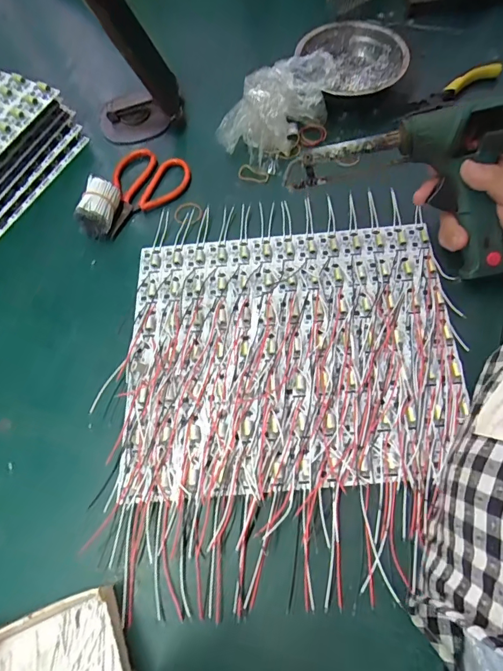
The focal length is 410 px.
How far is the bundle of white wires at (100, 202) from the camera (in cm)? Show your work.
Endpoints: (111, 181), (89, 234)
Real size ≈ 6.0 cm
Size in pixels = √((111 − 89)² + (234 − 181)²) = 57 px
Depth = focal length × real size ÷ size in pixels = 410 × 6.0 ÷ 57 = 43.2 cm
